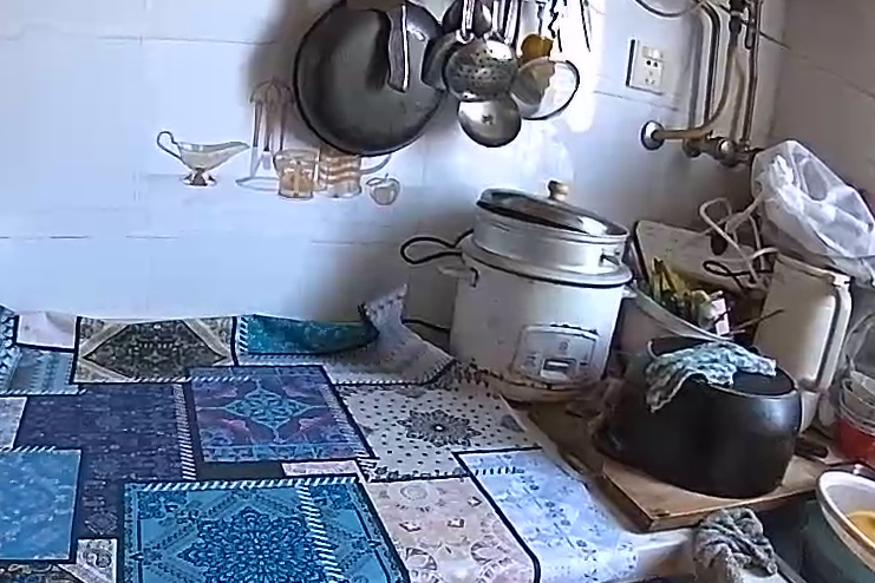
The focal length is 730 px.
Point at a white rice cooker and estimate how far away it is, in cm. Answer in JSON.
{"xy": [546, 273], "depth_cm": 92.9}
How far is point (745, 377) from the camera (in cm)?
79.9
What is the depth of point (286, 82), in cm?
98.8
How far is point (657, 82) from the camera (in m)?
1.113
